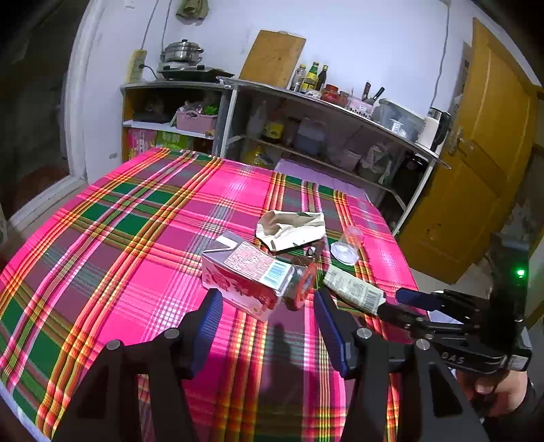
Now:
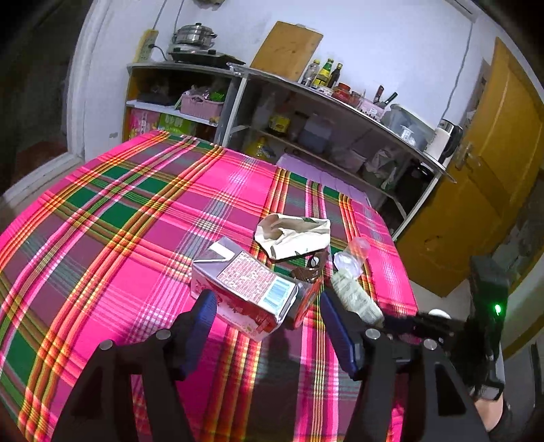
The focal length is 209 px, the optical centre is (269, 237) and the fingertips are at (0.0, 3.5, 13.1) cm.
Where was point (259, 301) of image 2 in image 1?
[260, 278]
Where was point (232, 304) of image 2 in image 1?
[238, 287]
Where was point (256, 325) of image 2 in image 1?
[260, 305]
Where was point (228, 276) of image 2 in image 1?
[233, 261]
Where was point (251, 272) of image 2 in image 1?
[252, 257]
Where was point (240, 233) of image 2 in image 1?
[242, 232]
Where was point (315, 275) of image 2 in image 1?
[312, 261]
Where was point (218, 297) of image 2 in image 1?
[226, 281]
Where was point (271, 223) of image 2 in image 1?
[269, 220]
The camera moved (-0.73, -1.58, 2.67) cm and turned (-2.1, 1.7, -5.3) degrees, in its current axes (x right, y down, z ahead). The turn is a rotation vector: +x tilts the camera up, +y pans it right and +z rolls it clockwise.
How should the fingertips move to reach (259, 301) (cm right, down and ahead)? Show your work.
Same point in image 1: (260, 278)
Lens distortion: small
With the camera's turn undone = (260, 278) rotated by (2.1, -1.7, 5.3) degrees = (250, 269)
Shift in y = 269 - 301 = -32 px
Pixels from centre = 269 - 237 = 32 px
Depth = (focal length * move down - pixels from centre * move ahead) / shift = (209 * (-1.58) - 32 * 2.67) / (-32) = (-330.22 - 85.44) / (-32) = -415.66 / (-32) = 13.0 cm
Right of the camera = (x - centre x) * depth / focal length = (259 - 269) * 13.0 / 209 = -0.6 cm
Down from the camera = (y - centre y) * depth / focal length = (301 - 237) * 13.0 / 209 = 4.0 cm
Offset = (right, down, depth) - fingertips = (-0.6, 4.0, 13.0) - (0.0, 3.5, 13.1) = (-0.6, 0.5, -0.1) cm
Between the fingers? yes
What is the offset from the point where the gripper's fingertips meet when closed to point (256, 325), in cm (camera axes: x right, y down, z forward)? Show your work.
Same point in image 1: (260, 305)
Lens distortion: too large to triangulate
Depth ≈ 14.2 cm
Right of the camera ≈ -1.0 cm
Down from the camera ≈ 6.4 cm
Offset = (right, down, depth) - fingertips = (-1.0, 6.4, 14.2) - (0.0, 3.5, 13.1) = (-1.0, 2.9, 1.1) cm
Between the fingers? no
